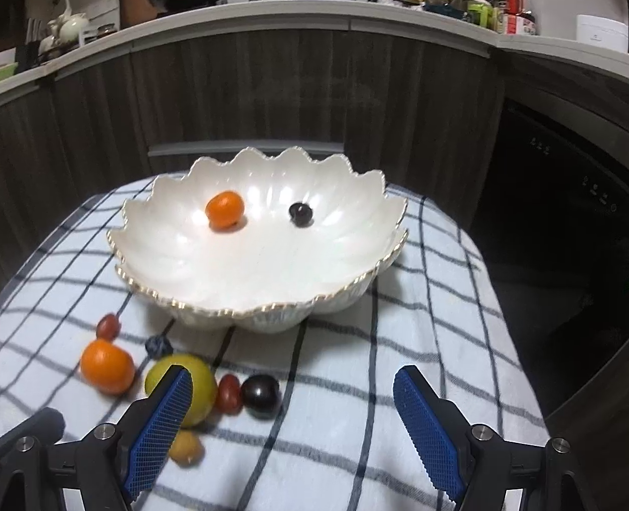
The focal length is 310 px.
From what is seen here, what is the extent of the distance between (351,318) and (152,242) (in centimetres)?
21.4

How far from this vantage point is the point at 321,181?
0.376 metres

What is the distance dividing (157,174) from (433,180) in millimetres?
815

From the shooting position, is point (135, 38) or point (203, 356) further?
point (135, 38)

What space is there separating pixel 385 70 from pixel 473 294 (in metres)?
0.603

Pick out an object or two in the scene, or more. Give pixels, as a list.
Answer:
- long metal drawer handle (238, 148)
- black built-in appliance (579, 217)

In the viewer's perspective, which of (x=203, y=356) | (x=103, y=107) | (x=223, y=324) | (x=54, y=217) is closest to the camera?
(x=223, y=324)

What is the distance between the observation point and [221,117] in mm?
743

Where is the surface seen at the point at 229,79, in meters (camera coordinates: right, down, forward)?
(-0.204, -0.453, 0.676)

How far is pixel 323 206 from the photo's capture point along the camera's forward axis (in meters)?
0.368

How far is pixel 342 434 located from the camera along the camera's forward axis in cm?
17.4

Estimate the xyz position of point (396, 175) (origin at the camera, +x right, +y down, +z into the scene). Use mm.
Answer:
(224, -221, 811)

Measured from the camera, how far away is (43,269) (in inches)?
11.17

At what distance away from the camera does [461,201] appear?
2.728 feet

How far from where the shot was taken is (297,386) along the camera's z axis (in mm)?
204

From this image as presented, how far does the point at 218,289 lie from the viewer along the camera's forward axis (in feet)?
0.887

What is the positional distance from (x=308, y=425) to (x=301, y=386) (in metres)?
0.031

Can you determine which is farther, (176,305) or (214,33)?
(214,33)
